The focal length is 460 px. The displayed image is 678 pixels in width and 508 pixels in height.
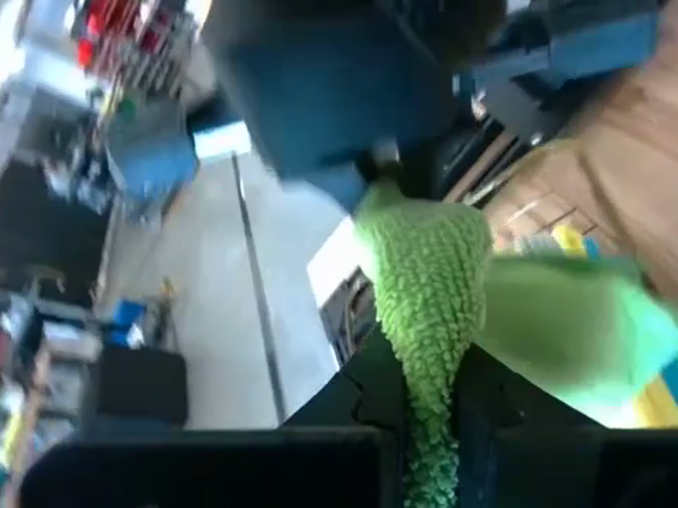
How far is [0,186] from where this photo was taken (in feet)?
13.429

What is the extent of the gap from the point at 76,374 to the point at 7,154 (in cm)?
216.1

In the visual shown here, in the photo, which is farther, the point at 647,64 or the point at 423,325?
the point at 647,64

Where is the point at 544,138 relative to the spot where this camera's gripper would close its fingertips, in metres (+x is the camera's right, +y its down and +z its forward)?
(0.171, -0.127, 0.301)

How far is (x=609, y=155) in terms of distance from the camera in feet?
1.185

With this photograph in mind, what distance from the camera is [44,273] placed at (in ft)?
12.519

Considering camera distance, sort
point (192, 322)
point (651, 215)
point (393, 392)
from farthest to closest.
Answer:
point (192, 322)
point (651, 215)
point (393, 392)

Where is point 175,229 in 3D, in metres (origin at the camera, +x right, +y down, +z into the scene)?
(-1.550, -0.236, 4.520)

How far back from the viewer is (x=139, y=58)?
4398mm

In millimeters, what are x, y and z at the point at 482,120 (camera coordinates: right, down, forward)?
(148, -137, 459)

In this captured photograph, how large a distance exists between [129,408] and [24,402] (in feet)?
2.301

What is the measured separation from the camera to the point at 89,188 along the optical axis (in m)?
4.455

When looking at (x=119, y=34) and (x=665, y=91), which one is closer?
(x=665, y=91)

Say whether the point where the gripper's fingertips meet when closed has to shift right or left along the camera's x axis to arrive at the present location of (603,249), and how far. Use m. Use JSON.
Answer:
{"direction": "right", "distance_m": 0.188}

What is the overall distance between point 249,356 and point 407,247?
8.754 feet

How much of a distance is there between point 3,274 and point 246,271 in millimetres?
2025

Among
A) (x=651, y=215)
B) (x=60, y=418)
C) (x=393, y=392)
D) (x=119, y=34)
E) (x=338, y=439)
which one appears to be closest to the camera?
(x=338, y=439)

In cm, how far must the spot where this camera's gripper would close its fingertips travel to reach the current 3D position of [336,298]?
47.0

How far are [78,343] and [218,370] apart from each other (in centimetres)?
125.8

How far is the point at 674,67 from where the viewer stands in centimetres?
33.9

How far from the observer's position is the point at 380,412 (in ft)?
0.201

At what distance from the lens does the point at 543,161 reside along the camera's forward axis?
0.413 metres

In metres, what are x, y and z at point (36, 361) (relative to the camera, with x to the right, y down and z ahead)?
(-2.009, 0.722, 3.189)

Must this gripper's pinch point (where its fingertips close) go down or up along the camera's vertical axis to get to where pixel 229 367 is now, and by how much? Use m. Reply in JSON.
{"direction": "down", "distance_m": 0.661}

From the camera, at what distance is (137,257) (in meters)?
4.517

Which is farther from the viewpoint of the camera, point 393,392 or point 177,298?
point 177,298

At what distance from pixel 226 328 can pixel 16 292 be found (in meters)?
1.806
